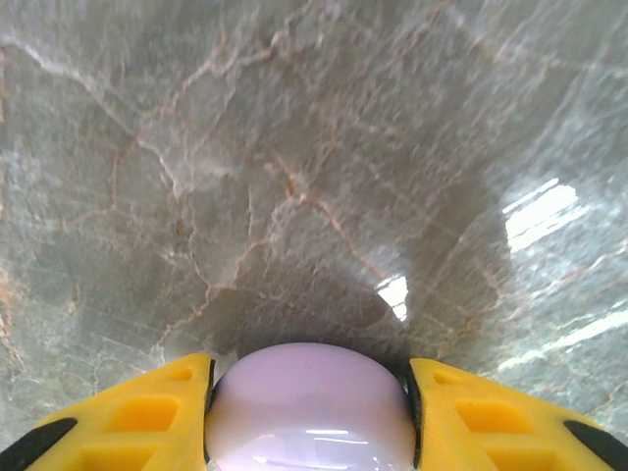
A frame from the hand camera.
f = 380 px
**Between point (482, 112) and point (28, 319), which is nearer the lens? Tell me briefly.**
point (482, 112)

**How far away does point (275, 238) sit from the point where this was shot? Tell me briefly.**
Close to 80mm.

**Distance from camera to point (288, 376): does it exceed 40mm? Answer yes or no.**
Yes

